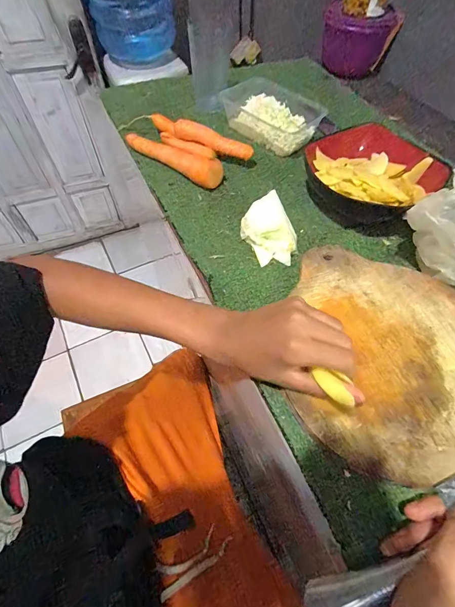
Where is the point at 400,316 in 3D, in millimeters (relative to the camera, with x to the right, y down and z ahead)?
(190, 14, 351)

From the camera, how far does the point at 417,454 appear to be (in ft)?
0.896

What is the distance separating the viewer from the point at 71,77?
1.143 metres

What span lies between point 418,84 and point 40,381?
1278 millimetres

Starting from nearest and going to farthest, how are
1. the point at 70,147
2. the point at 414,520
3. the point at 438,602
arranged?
1. the point at 438,602
2. the point at 414,520
3. the point at 70,147

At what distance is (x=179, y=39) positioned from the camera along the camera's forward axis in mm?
1079

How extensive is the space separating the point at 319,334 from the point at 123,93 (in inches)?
26.00

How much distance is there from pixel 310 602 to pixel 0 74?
156.1 cm

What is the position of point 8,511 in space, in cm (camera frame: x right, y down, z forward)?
(-16.6, 15.8, 25.5)

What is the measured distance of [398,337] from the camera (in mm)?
337

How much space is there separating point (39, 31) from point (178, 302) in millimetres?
1521

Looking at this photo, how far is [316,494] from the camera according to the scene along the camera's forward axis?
0.277 meters

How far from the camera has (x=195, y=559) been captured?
423 millimetres

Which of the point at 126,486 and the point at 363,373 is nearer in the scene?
the point at 363,373

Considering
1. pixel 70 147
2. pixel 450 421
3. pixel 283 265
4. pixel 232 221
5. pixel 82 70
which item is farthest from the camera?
pixel 70 147

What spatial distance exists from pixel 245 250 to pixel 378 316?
0.183m

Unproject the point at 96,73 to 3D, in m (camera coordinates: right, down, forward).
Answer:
(-0.466, -0.820, 1.160)

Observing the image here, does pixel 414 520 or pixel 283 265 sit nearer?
pixel 414 520

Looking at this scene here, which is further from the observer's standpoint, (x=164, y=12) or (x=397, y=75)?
(x=164, y=12)

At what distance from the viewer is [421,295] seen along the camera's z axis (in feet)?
1.189

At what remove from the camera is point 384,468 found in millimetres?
269

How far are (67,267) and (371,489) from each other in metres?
0.376

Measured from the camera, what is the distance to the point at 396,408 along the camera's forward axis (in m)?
0.295
